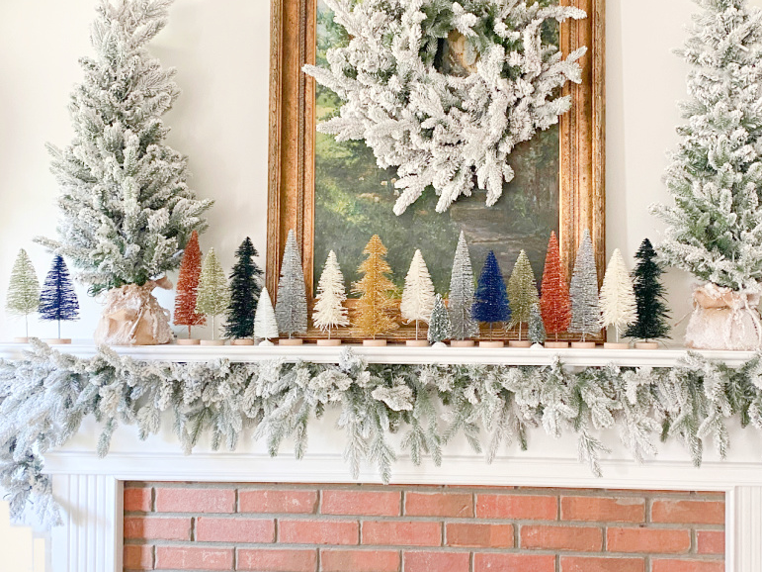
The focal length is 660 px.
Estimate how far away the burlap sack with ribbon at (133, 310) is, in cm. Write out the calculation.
Endpoints: (93, 335), (172, 335)
Actual size ≈ 17.6 cm
Size in pixels = 172 − 93 = 79 px
Distance from the camera = focal length × actual size ÷ size in pixels = 660 × 17.6 ÷ 79 = 147.0 cm
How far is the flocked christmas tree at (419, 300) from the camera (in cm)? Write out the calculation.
Endpoints: (418, 249), (416, 339)
Actual size ≈ 20.0 cm
Size in pixels = √((418 − 416)² + (339 − 249)²) = 90 px
Distance from the camera = focal length × actual size ÷ size in pixels = 660 × 20.0 ÷ 90 = 146.7 cm
